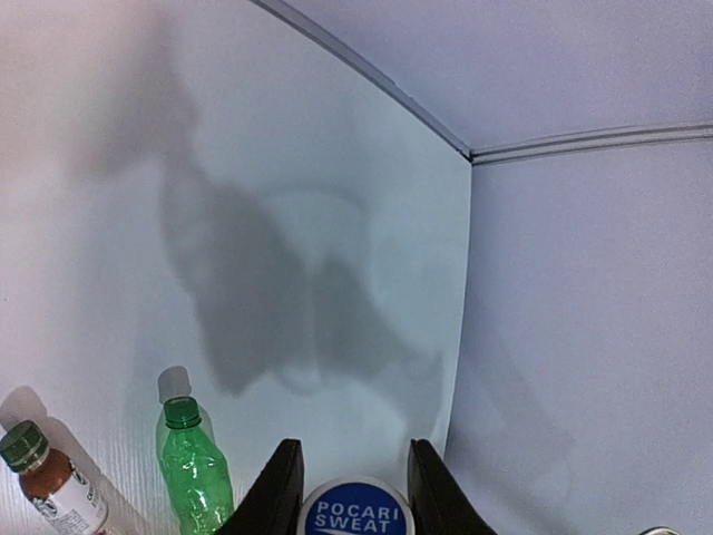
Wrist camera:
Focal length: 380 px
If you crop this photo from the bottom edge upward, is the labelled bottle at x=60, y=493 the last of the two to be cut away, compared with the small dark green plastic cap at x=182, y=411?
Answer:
no
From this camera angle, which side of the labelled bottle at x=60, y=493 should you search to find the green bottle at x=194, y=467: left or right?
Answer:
right
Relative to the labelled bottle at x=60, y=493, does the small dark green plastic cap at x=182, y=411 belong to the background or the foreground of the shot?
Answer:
the background
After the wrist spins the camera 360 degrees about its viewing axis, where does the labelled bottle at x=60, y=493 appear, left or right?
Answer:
left
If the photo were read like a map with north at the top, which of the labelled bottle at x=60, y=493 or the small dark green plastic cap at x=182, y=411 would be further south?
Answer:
the labelled bottle
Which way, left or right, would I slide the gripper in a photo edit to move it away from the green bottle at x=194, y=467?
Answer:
right
